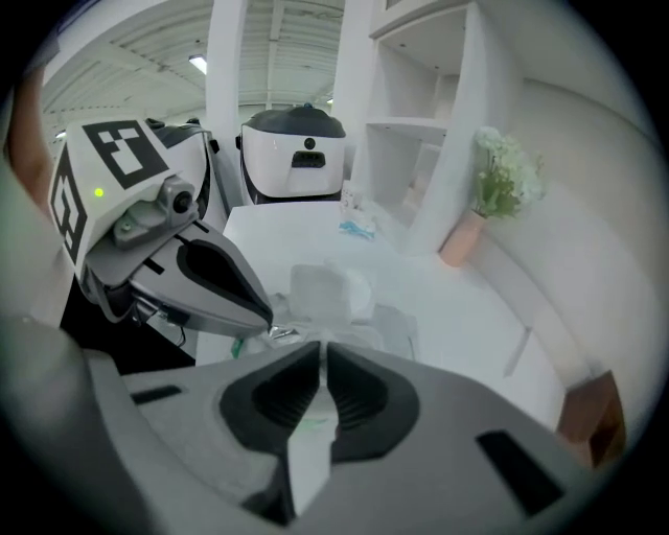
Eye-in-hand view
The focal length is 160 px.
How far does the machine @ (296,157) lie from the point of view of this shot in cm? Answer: roughly 60.7 centimeters
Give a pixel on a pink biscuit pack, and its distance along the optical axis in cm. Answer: I can't spot any pink biscuit pack.
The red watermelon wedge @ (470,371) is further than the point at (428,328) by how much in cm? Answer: This photo doesn't show any red watermelon wedge.
